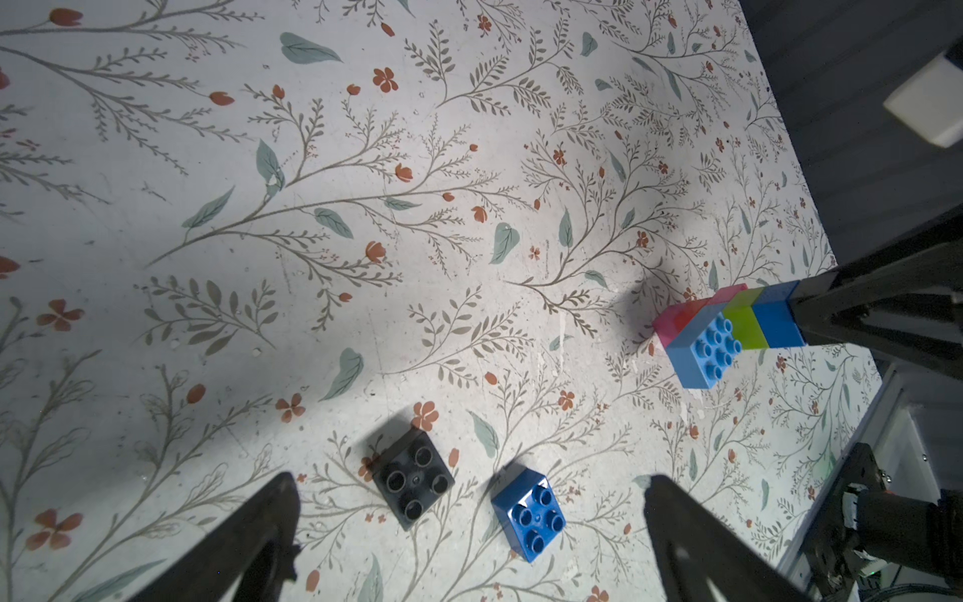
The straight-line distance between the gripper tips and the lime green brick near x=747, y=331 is 0.24 m.
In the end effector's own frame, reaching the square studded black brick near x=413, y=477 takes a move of 0.03 m left, 0.06 m down and 0.05 m forward.
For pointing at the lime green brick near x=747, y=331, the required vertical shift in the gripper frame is down.
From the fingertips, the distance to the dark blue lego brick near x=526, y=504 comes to 0.12 m.
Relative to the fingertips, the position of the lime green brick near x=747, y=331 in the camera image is higher.
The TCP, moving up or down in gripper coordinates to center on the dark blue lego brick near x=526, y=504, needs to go 0.10 m down.
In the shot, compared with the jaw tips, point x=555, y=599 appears lower.
